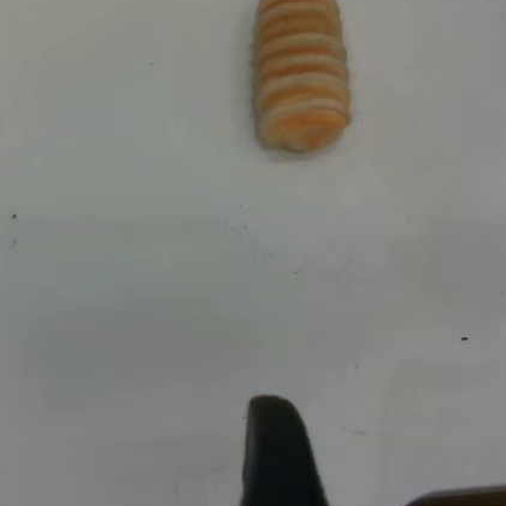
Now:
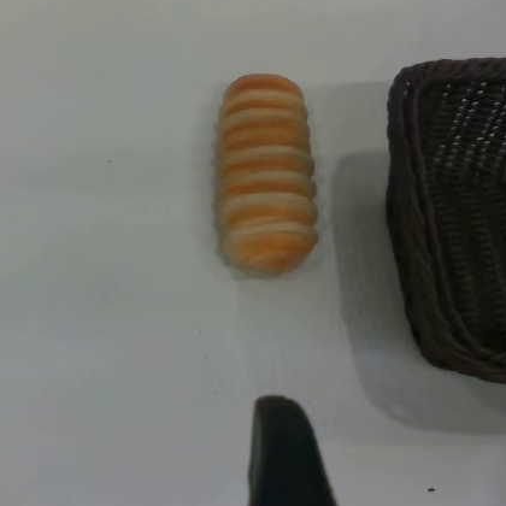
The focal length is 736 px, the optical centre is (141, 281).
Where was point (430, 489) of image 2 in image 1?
[465, 339]
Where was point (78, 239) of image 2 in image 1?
[124, 130]
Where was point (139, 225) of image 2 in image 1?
[180, 117]
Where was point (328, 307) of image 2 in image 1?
[363, 183]
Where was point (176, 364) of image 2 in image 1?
[218, 235]
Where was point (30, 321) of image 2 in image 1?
[80, 200]
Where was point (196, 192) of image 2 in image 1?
[235, 87]
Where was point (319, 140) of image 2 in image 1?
[352, 39]
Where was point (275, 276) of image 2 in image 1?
[311, 158]
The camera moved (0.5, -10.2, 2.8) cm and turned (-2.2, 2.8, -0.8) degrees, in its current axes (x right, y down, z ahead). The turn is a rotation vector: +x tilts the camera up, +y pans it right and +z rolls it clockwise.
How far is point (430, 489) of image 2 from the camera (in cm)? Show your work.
Same point in image 1: (465, 339)
Lens distortion: small
With the camera's turn undone = (465, 339) rotated by (2.2, -2.8, 0.8) degrees = (422, 314)
Parallax in y = 314 - 489 = -175 px
Pixels from centre = 314 - 281 = 33 px
Depth = (focal length · move down - pixels from centre · move ahead) / parallax = (736 · (-10.2) - 33 · 2.8) / (-175) = (-7507.2 - 92.4) / (-175) = -7599.6 / (-175) = 43.4 cm
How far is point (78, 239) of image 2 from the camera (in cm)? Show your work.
Same point in image 1: (124, 130)
Lens distortion: small
With the camera's turn undone = (124, 130) rotated by (2.2, -2.8, 0.8) degrees = (90, 99)
Parallax in y = 99 - 239 = -140 px
Pixels from centre = 99 - 281 = -182 px
Depth = (focal length · move down - pixels from centre · move ahead) / parallax = (736 · (-10.2) - (-182) · 2.8) / (-140) = (-7507.2 - (-509.6)) / (-140) = -6997.6 / (-140) = 50.0 cm
